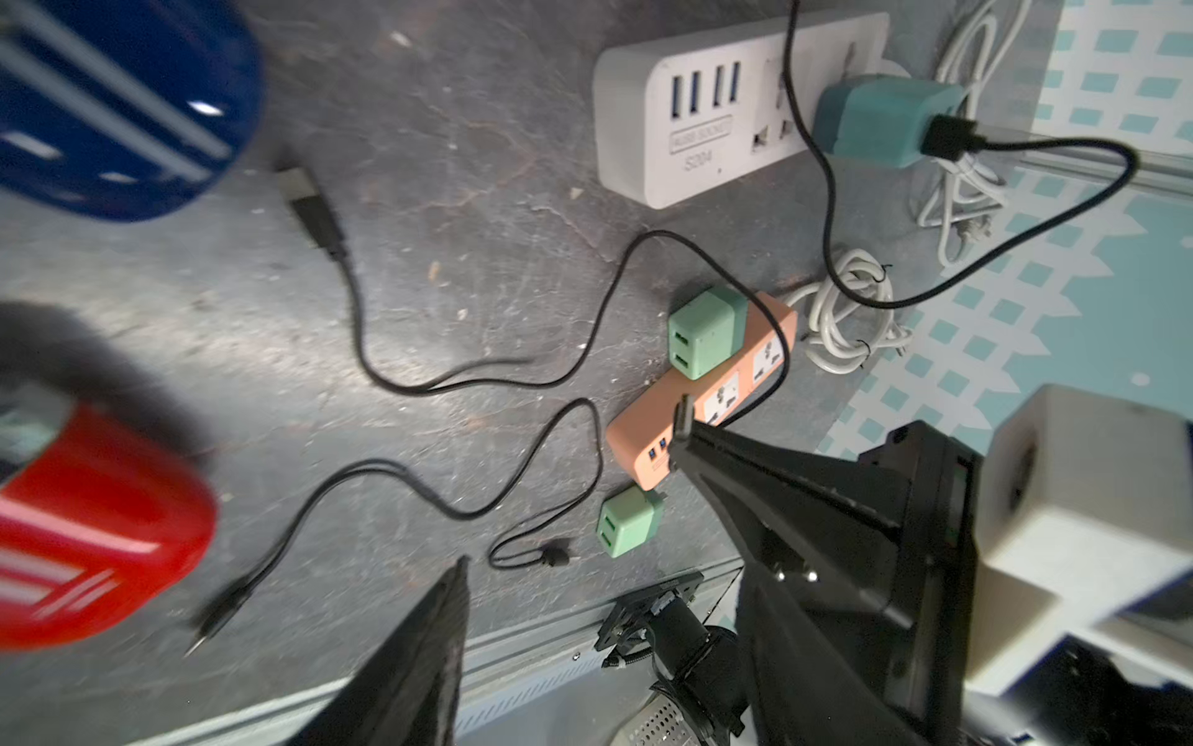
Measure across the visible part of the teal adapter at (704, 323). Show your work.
Physical size ≈ 4.3 cm
Edges: (689, 302), (728, 358)
Apparent size = √((728 - 689)² + (358 - 302)²) = 68 px
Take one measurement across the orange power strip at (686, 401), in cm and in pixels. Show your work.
Physical size ≈ 13.8 cm
Edges: (621, 465), (768, 323)
Apparent size = √((768 - 621)² + (465 - 323)²) = 204 px
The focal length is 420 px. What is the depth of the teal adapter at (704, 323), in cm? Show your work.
Distance = focal length × physical size / apparent size = 420 × 4.3 / 68 = 26.6 cm
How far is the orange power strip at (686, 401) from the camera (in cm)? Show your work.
Distance = focal length × physical size / apparent size = 420 × 13.8 / 204 = 28.4 cm
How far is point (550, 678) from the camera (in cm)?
42.9
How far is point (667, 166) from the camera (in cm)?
16.0
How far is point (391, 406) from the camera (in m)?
0.171
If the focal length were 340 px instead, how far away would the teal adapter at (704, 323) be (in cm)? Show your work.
Distance = focal length × physical size / apparent size = 340 × 4.3 / 68 = 21.5 cm
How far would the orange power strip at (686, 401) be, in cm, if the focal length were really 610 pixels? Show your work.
Distance = focal length × physical size / apparent size = 610 × 13.8 / 204 = 41.3 cm
